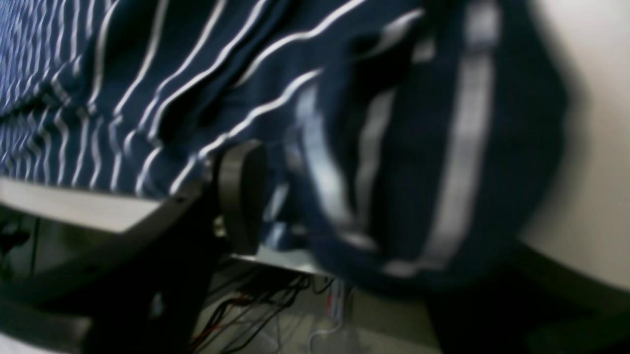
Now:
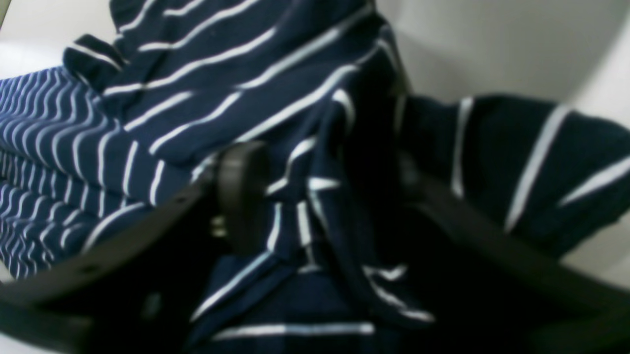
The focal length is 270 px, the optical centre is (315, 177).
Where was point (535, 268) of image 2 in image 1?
on the gripper
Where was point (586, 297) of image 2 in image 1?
on the gripper
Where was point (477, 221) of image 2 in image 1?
on the gripper
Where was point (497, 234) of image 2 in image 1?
on the gripper
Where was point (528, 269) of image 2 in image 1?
on the gripper
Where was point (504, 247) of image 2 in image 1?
on the gripper
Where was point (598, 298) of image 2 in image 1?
on the gripper
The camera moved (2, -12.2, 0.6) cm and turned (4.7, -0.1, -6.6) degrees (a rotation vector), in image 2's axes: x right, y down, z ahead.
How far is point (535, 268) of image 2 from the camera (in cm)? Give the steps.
Same point in image 1: it moves with the camera, so can't triangulate
Estimated depth: about 5.3 cm
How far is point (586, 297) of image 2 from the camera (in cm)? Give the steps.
Same point in image 1: it moves with the camera, so can't triangulate
Estimated depth: about 4.7 cm
